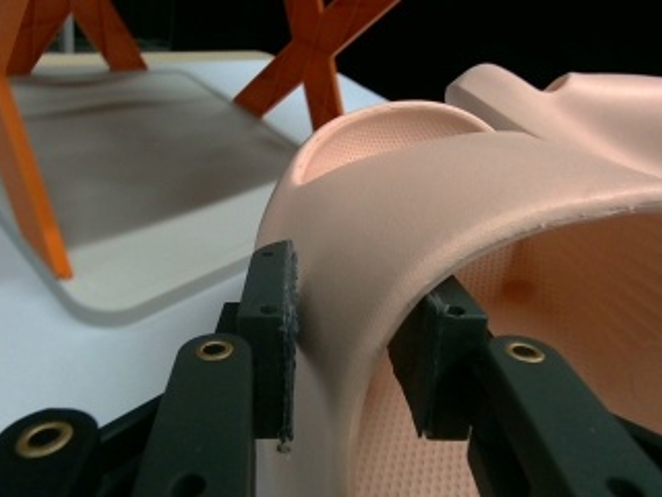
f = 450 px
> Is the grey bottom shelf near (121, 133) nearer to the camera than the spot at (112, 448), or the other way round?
The spot at (112, 448)
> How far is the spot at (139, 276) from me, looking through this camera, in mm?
Around 212 millimeters
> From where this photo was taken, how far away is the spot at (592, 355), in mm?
Around 162 millimeters
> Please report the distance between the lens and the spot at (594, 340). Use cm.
Around 16.2 centimeters
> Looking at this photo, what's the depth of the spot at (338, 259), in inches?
Around 3.8 inches
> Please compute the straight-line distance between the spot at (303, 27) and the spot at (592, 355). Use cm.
Around 29.9 centimeters
